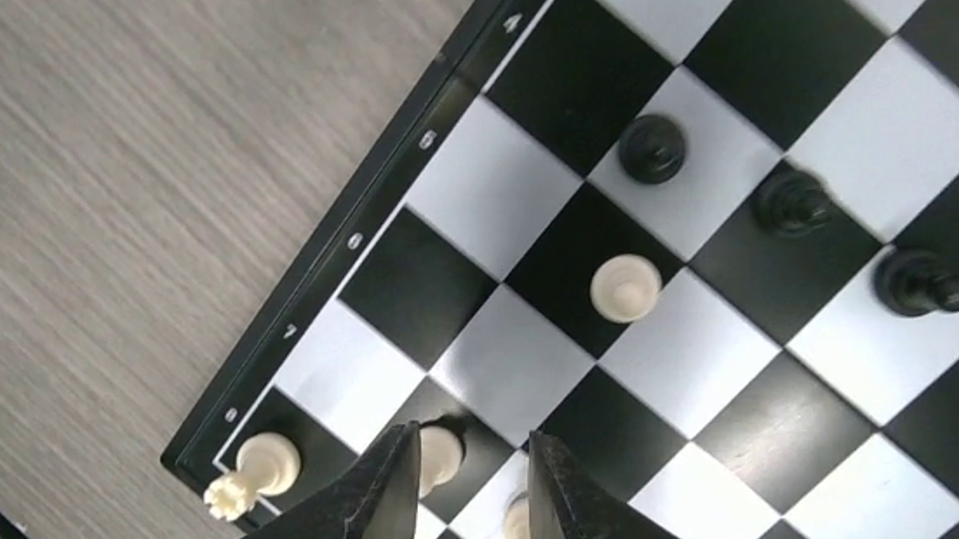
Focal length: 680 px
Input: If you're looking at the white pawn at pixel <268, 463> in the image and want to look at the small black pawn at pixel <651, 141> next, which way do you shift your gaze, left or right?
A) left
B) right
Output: B)
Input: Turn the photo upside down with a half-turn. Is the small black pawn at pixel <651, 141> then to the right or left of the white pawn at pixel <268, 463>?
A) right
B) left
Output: B)
